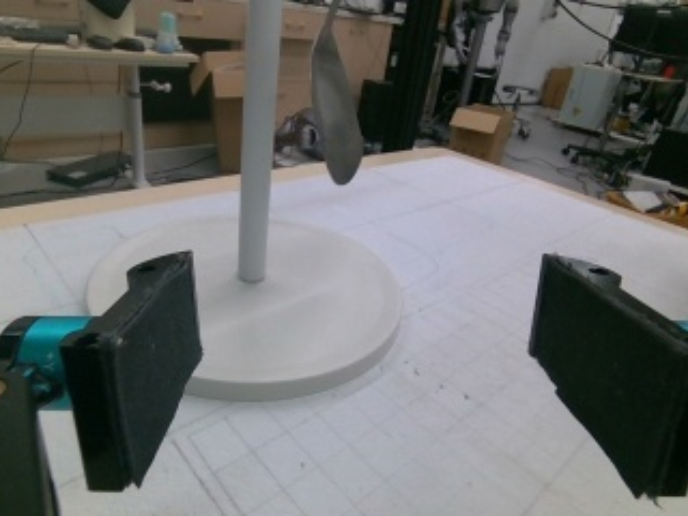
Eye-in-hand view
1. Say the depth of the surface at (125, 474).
7 centimeters.
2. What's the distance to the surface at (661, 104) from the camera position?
368 centimeters.
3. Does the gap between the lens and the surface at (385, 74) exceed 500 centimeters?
No.
